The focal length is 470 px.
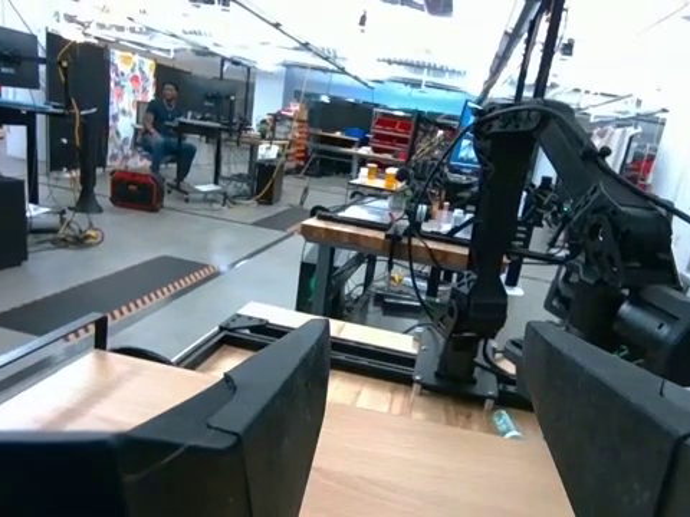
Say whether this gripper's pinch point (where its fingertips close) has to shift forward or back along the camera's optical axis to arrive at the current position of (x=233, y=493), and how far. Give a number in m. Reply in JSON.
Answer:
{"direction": "back", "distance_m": 0.051}

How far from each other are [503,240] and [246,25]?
5.478 meters

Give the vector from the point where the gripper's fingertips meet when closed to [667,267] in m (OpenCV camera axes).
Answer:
(0.311, -0.010, 0.338)

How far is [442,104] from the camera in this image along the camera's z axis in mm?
5070

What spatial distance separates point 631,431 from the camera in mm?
64

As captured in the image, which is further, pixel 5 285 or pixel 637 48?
pixel 637 48

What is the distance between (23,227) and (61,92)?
144.6 cm

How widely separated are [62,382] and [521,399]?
1.853 ft

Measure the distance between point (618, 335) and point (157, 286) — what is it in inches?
121.01

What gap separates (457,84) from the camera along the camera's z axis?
4.922 meters

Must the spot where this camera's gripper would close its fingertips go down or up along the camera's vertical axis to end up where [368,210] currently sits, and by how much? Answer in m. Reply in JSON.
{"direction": "up", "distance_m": 0.233}

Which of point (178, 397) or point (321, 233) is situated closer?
point (178, 397)

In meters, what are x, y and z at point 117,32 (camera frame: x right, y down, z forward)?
(-2.490, -2.495, 5.389)

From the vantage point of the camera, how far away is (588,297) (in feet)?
1.640

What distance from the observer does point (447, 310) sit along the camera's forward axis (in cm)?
67.1

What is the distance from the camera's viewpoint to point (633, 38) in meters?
4.209

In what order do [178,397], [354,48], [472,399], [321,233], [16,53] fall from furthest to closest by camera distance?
[354,48]
[16,53]
[321,233]
[472,399]
[178,397]

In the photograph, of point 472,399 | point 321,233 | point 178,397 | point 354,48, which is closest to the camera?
point 178,397

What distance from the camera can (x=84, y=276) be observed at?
317.5 cm

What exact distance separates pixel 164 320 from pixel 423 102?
3.707 metres

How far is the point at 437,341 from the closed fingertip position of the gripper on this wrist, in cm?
69.5

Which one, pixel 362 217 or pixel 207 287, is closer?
pixel 362 217

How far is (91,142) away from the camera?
4354 millimetres

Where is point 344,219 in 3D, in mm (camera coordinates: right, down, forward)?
(2, -159, 1895)

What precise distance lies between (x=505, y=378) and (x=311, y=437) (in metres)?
0.667

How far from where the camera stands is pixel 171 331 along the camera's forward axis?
2589mm

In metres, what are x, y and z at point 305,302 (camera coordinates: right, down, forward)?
(-0.173, 0.200, 2.149)
